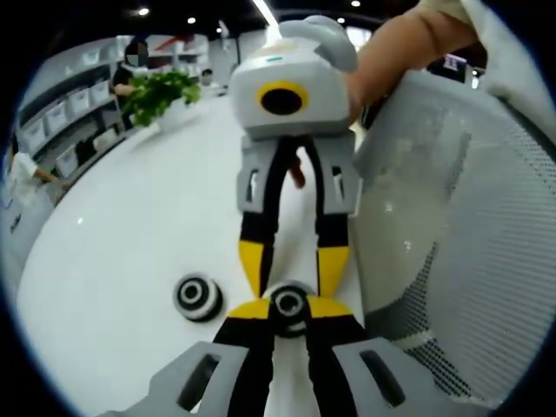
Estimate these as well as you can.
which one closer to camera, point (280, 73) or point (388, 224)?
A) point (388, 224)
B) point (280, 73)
B
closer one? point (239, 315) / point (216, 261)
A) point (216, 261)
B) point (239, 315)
B
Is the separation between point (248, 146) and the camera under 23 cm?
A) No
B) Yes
B
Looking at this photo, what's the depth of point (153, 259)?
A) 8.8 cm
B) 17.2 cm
B
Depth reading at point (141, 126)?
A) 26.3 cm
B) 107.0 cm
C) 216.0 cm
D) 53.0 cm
D
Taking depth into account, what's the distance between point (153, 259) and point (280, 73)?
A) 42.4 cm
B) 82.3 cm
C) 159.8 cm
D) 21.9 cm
D
